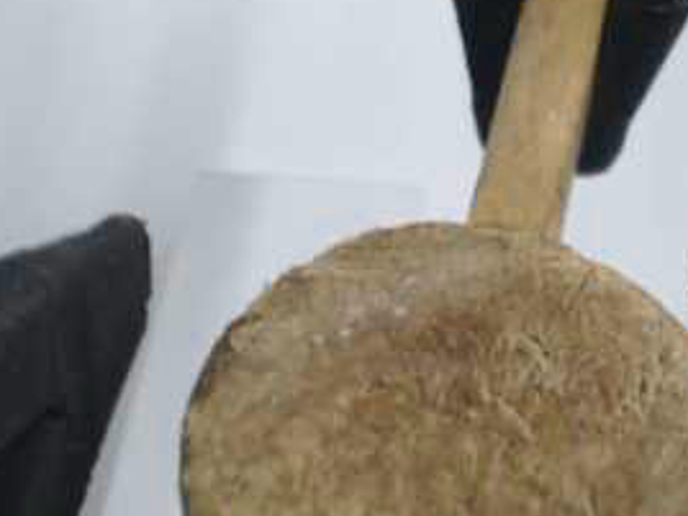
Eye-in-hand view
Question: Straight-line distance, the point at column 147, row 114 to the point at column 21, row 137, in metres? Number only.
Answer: 0.034

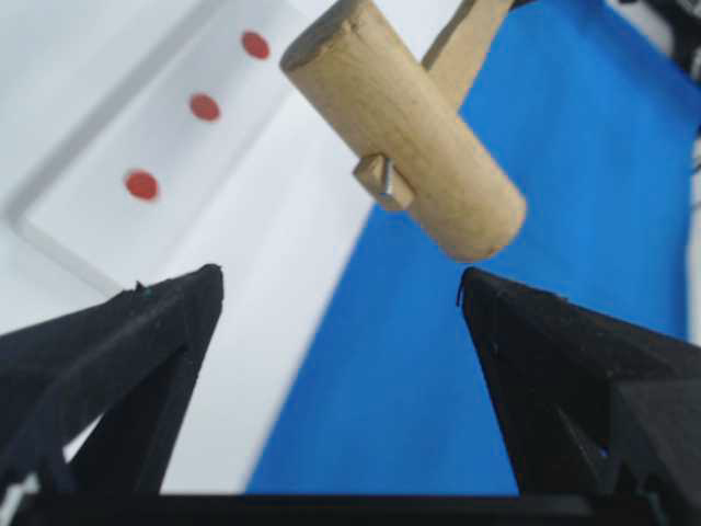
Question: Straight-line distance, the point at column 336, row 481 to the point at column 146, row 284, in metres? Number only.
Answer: 0.140

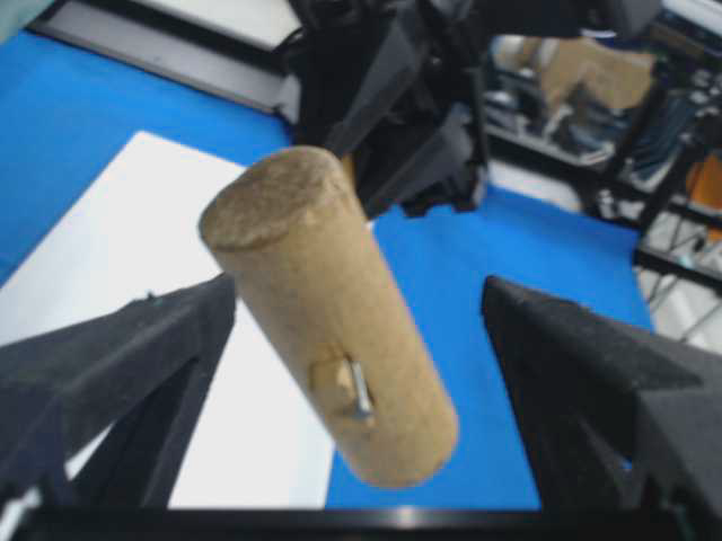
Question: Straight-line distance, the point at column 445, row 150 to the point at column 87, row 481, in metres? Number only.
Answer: 0.232

